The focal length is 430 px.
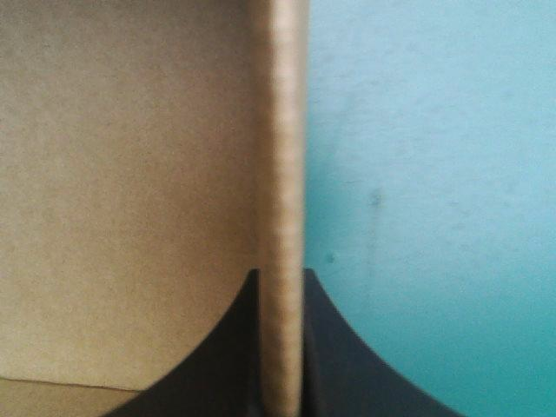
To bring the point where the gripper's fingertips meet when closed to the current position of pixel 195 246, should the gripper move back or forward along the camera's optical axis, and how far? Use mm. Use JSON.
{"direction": "forward", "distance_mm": 45}

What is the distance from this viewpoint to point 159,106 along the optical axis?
15.3cm

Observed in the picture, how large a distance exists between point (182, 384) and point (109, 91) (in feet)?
0.377

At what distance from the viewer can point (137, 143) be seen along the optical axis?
0.513 feet

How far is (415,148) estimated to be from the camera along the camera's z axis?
215mm

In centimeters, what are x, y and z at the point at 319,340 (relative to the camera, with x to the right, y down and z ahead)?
(0.8, 2.9, 8.2)

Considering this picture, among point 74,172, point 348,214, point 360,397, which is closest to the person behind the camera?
point 360,397

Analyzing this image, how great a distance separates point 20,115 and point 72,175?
27mm

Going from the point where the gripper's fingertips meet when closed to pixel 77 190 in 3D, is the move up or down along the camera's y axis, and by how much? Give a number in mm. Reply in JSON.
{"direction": "up", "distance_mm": 31}

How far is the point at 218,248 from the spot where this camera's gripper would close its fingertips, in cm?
5.1

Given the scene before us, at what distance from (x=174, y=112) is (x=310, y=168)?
8.5 cm

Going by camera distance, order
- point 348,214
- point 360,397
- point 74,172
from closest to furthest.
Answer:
point 360,397
point 74,172
point 348,214

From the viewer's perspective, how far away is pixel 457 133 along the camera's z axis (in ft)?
0.699

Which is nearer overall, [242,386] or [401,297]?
[242,386]

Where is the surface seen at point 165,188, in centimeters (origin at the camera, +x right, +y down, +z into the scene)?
(-4.2, 0.0, 16.1)

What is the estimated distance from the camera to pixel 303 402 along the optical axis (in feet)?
0.251

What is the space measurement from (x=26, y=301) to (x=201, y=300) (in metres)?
0.071

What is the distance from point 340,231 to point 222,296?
7.7 centimetres

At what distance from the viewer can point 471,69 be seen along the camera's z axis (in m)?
0.208

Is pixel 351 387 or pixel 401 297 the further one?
pixel 401 297

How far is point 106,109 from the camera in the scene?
153 millimetres

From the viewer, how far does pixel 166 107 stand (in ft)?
0.502

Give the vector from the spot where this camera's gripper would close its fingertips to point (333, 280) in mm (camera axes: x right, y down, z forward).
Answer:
(28, 16, 105)

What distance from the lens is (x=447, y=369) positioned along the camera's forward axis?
23.2 centimetres

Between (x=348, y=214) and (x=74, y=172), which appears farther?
(x=348, y=214)

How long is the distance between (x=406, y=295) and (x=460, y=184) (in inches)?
2.53

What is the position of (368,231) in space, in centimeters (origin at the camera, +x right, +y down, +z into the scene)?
(4.7, 2.2, 22.2)
